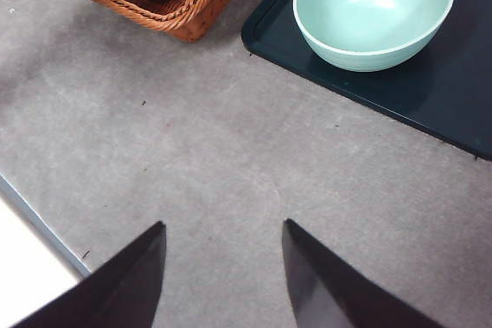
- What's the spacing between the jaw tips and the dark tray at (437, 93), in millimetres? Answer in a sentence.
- Distance from the claw tips to the dark tray is estimated at 268 millimeters.
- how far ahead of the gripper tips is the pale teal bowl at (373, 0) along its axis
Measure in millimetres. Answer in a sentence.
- Along the gripper's pointing direction, the pale teal bowl lies ahead of the fingertips by 282 millimeters.
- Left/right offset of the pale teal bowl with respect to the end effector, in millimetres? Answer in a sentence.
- In the left-right direction, the pale teal bowl is displaced from the claw by 141 millimeters right.
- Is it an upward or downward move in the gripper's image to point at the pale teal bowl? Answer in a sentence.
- To point straight at the pale teal bowl, the robot's hand shifts in its camera picture up.
